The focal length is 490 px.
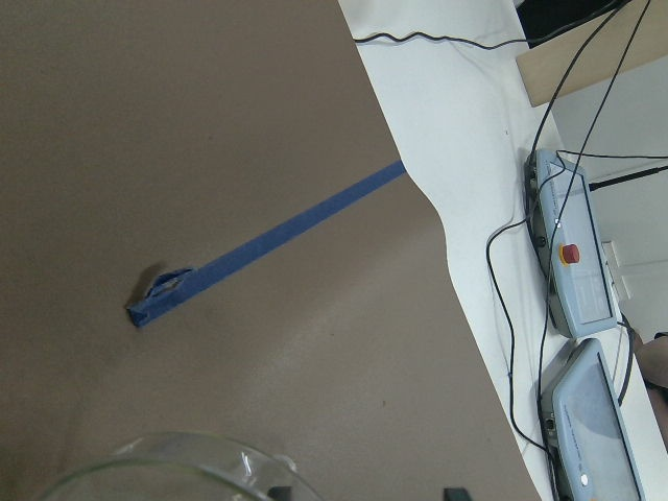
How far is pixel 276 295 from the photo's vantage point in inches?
9.88

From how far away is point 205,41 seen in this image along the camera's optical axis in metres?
0.25

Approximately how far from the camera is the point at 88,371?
18.2 centimetres

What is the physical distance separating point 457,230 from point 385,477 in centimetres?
40.2

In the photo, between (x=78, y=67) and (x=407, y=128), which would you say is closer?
(x=78, y=67)

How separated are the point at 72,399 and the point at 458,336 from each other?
0.27m

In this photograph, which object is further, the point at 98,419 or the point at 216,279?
the point at 216,279

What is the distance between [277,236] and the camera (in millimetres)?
259

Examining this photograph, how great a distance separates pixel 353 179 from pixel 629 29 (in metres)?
0.72

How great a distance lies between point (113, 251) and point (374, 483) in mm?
190

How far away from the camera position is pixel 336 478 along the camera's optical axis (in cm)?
25.7

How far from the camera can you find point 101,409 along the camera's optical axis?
183mm

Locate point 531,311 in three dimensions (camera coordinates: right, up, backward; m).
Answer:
(0.299, -0.088, -0.735)

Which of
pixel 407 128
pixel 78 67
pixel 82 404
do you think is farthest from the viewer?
pixel 407 128

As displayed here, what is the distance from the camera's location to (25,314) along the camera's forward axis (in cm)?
17.1

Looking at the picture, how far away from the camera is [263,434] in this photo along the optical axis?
0.23 m

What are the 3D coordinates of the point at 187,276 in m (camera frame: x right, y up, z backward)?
(-0.066, -0.010, -0.218)

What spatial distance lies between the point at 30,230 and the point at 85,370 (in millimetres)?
55

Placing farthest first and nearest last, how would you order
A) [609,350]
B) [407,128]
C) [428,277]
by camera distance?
[609,350] > [407,128] > [428,277]

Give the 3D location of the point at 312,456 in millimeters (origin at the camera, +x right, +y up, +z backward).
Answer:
(-11, -104, -248)

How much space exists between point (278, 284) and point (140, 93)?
111 mm

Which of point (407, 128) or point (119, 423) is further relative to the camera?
point (407, 128)

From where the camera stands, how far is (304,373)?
0.25 meters
